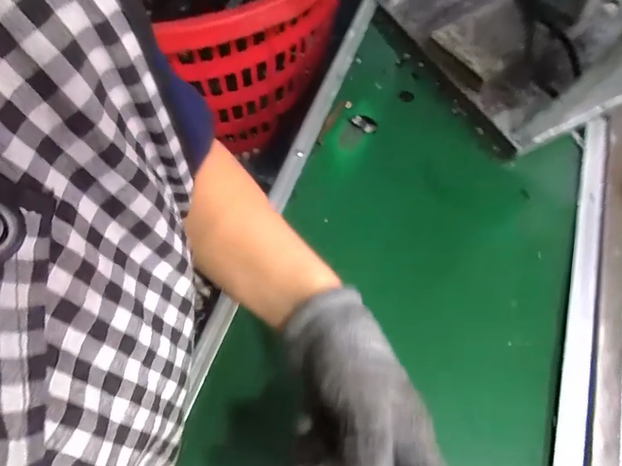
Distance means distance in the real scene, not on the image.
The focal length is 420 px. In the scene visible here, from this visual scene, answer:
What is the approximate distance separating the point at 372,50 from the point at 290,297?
33.8 cm

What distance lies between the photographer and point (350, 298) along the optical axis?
0.246m

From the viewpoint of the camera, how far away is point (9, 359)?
13.0 cm

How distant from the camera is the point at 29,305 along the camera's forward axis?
13.9cm

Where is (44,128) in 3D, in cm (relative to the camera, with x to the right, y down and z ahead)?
(-9.5, -3.7, 14.8)

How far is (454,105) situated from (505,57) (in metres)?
0.063

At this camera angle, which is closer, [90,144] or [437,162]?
[90,144]

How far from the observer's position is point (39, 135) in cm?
14.8

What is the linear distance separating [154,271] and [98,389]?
57 mm

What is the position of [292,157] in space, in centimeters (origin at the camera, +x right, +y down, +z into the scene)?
(-1.8, -7.4, 41.2)

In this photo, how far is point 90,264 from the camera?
0.162 metres

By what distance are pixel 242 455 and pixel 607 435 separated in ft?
0.813

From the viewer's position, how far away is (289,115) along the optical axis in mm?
680

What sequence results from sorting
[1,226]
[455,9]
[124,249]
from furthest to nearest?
[455,9]
[124,249]
[1,226]

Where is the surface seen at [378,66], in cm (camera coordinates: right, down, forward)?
(7.6, -18.8, 47.0)

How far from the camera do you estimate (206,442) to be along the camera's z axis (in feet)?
0.993

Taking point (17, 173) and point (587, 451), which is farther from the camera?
point (587, 451)

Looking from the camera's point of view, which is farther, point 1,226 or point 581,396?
point 581,396

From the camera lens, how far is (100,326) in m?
0.165

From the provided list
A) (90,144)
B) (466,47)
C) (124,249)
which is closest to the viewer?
(90,144)

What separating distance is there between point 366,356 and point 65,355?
13.6cm

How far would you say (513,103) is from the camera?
1.330 feet

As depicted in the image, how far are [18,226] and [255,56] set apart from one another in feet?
1.297
